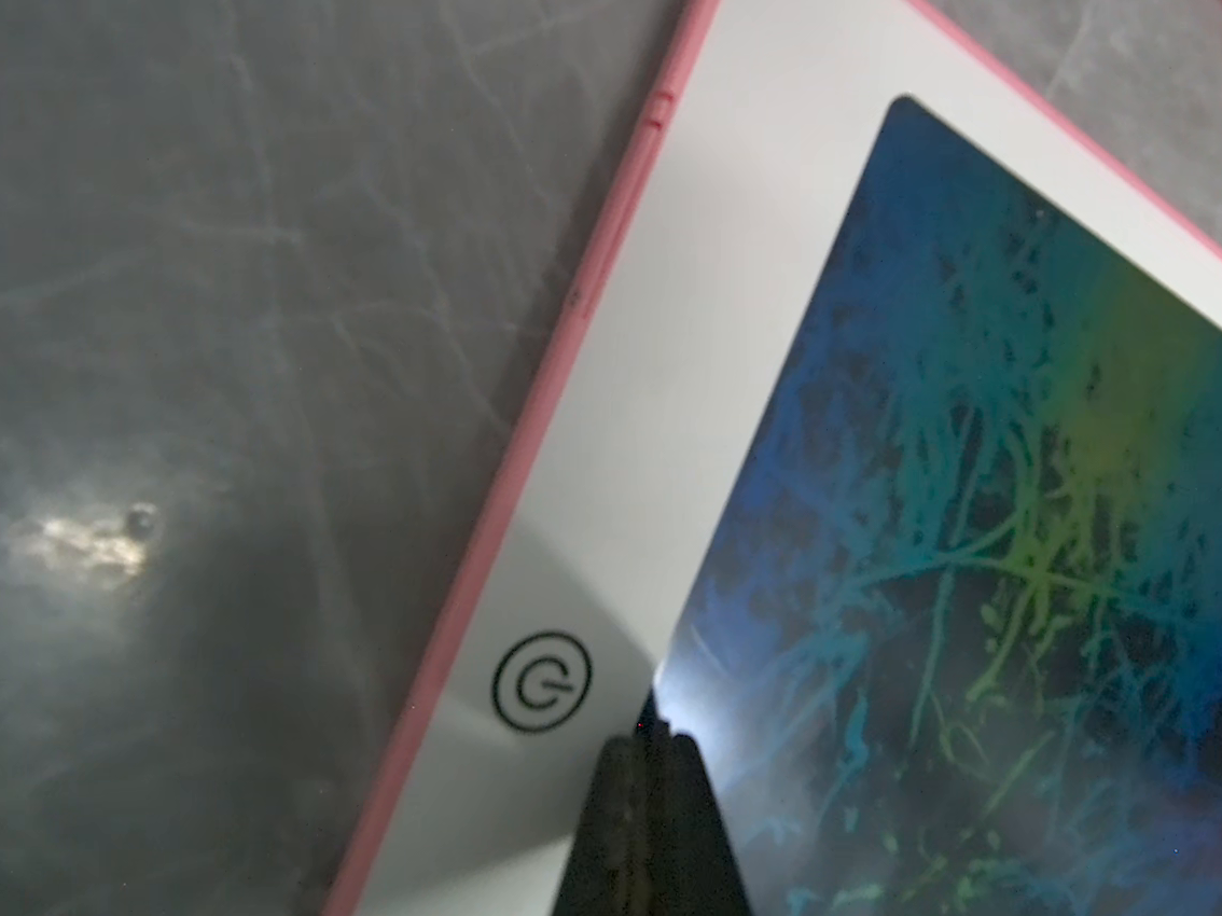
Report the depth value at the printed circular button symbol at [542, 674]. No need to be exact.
Its depth is about 9 centimetres.
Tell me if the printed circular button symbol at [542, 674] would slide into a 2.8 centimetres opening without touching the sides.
Yep.
